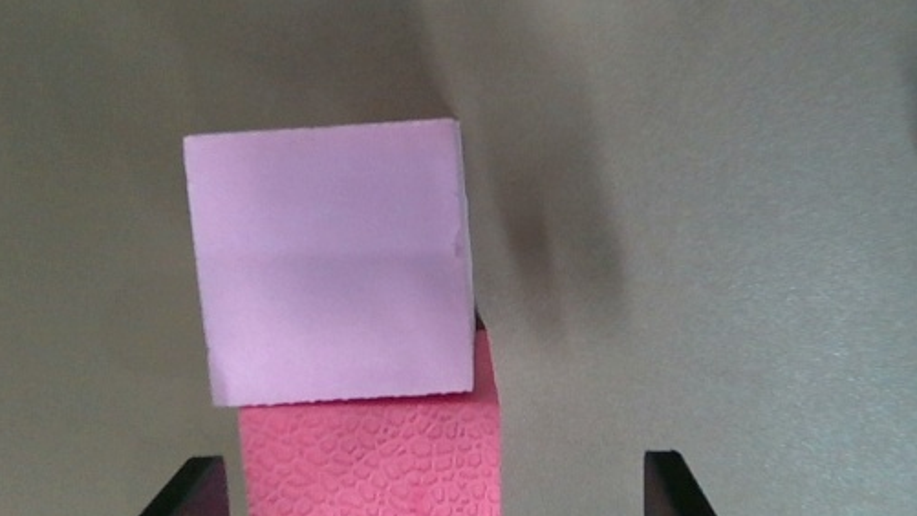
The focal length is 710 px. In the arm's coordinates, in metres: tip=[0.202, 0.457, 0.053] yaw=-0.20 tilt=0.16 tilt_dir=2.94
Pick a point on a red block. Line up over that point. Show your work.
Red block: pixel (376, 513)
Spot straight below the gripper: (437, 462)
Gap right in the picture ≈ -0.013 m
Gap up in the picture ≈ -0.010 m
Picture right, in the arm's axes = (cos(yaw), sin(yaw)) = (cos(-0.20), sin(-0.20)) = (0.980, -0.199)
Picture up, in the arm's axes = (-sin(yaw), cos(yaw)) = (0.199, 0.980)
Move = gap right × picture right + gap up × picture up = -0.013 × (0.980, -0.199) + (-0.010) × (0.199, 0.980) = (-0.015, -0.007) m
Target = tip + move = (0.202, 0.457) + (-0.015, -0.007) = (0.187, 0.450) m
Distance to move = √((-0.015)² + (-0.007)²) = 0.017 m
Lined up already (within 0.02 m)? 0.017 < 0.02, so yes
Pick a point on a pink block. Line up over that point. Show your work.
Pink block: pixel (334, 258)
Spot straight below the gripper: (437, 462)
Gap right in the picture ≈ -0.022 m
Gap up in the picture ≈ 0.049 m
Picture right, in the arm's axes = (cos(yaw), sin(yaw)) = (cos(-0.20), sin(-0.20)) = (0.980, -0.199)
Picture up, in the arm's axes = (-sin(yaw), cos(yaw)) = (0.199, 0.980)
Move = gap right × picture right + gap up × picture up = -0.022 × (0.980, -0.199) + 0.049 × (0.199, 0.980) = (-0.012, 0.052) m
Target = tip + move = (0.202, 0.457) + (-0.012, 0.052) = (0.190, 0.509) m
Distance to move = √((-0.012)² + 0.052²) = 0.053 m
Lined up already (within 0.02 m)? 0.053 ≥ 0.02, so no
